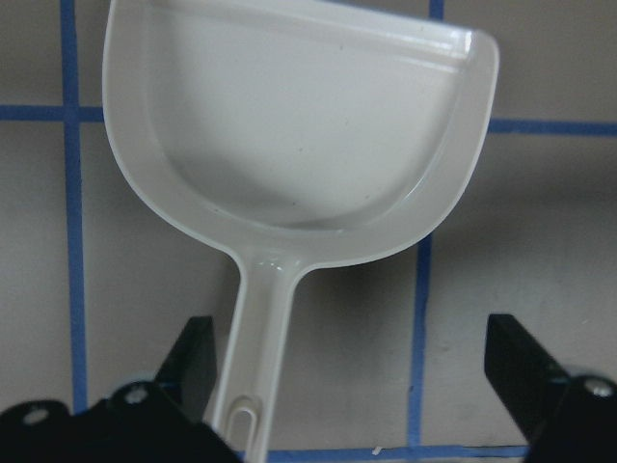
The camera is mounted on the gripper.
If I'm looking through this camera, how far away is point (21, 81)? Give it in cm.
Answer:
29.6 cm
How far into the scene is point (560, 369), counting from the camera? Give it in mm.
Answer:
109 mm
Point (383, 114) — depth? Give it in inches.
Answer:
12.1 in
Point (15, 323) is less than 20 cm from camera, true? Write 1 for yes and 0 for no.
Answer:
0
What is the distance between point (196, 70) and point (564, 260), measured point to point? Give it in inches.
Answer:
11.8 in
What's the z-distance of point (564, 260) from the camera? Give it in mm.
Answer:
338 mm
